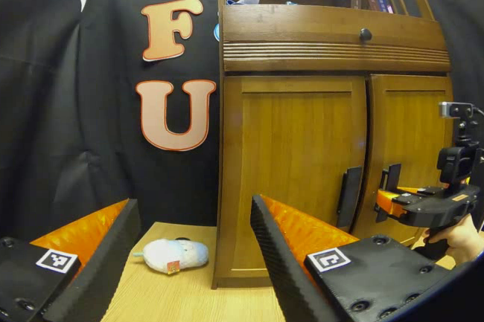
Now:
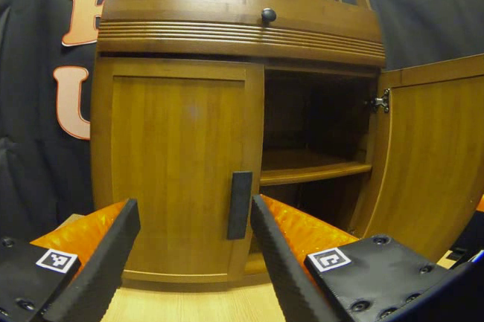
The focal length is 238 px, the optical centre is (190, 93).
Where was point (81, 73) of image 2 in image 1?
[166, 87]
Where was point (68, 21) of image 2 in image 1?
[146, 37]
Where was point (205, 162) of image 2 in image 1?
[322, 164]
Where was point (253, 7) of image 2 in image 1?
[351, 27]
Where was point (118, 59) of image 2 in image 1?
[245, 77]
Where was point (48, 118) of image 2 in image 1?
[131, 131]
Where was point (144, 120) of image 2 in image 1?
[273, 131]
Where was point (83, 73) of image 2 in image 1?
[167, 87]
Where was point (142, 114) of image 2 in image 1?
[271, 126]
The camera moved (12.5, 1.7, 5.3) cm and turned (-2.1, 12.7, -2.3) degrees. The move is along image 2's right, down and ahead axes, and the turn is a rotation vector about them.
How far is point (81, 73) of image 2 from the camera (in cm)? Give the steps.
Match in image 1: (166, 87)
Lens distortion: too large to triangulate
Estimated depth ≈ 86.9 cm
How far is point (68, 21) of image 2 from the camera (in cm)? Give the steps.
Match in image 1: (146, 37)
Lens distortion: too large to triangulate
Estimated depth ≈ 89.5 cm
